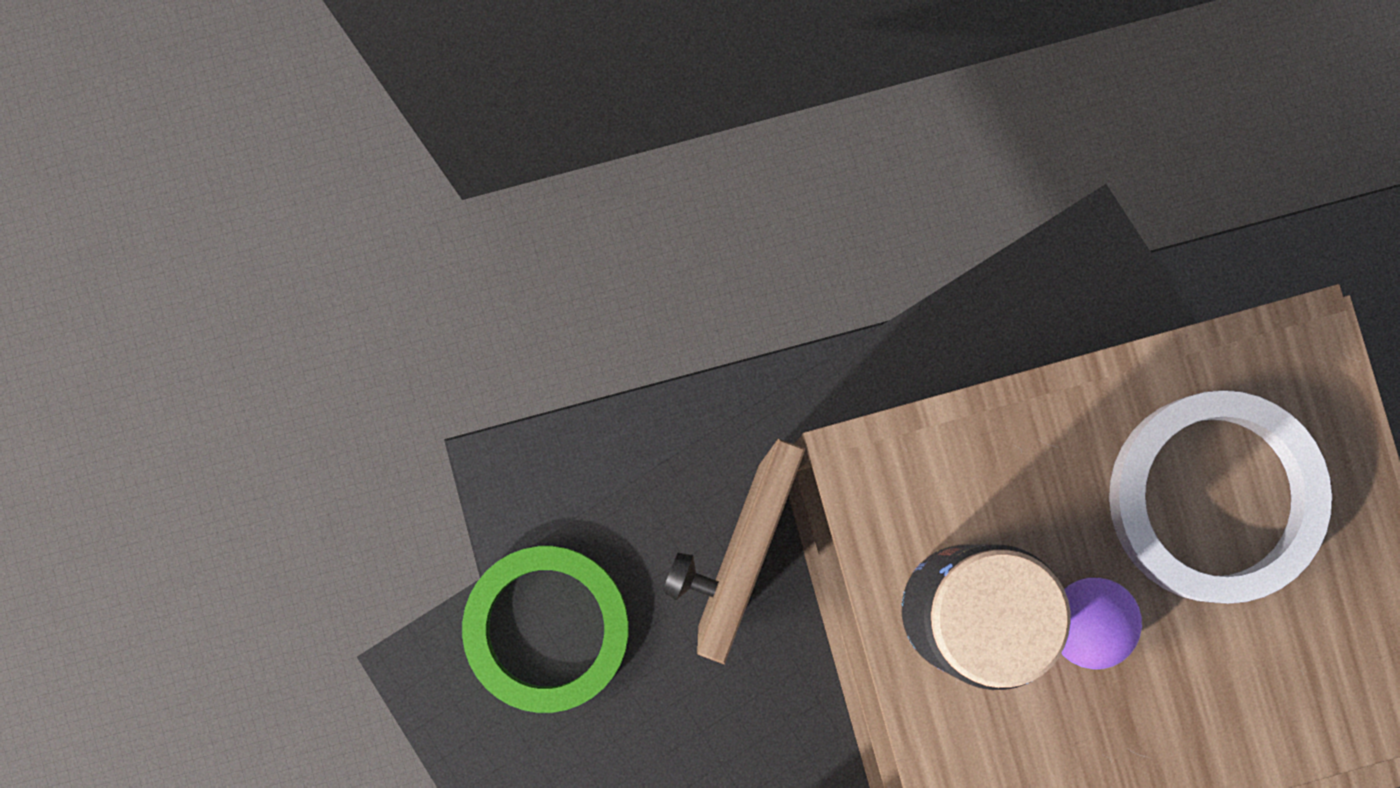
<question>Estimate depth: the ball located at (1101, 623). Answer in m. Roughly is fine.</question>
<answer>1.0</answer>
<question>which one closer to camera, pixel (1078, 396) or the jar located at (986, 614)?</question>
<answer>jar located at (986, 614)</answer>
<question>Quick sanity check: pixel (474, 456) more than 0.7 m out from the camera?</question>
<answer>yes</answer>
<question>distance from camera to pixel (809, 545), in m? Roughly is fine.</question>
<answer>1.4</answer>
